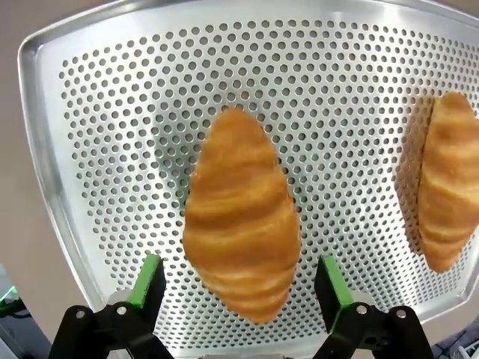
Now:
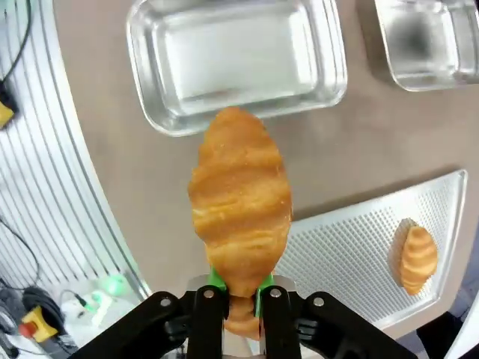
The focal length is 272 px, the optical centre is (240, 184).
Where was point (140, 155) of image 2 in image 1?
out of view
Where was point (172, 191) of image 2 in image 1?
out of view
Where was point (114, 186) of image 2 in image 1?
out of view
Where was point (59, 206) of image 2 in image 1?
out of view
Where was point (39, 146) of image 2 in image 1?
out of view
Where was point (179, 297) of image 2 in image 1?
out of view
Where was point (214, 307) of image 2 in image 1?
on the gripper
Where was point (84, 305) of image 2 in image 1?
out of view
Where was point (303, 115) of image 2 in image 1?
out of view
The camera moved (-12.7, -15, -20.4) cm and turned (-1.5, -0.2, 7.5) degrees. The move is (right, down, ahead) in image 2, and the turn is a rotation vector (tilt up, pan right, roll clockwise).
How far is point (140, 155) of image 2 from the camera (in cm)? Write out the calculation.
In image 1: out of view, so can't triangulate
Estimated depth ≈ 28.6 cm
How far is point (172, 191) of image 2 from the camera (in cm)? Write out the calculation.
In image 1: out of view, so can't triangulate
Estimated depth ≈ 30.5 cm
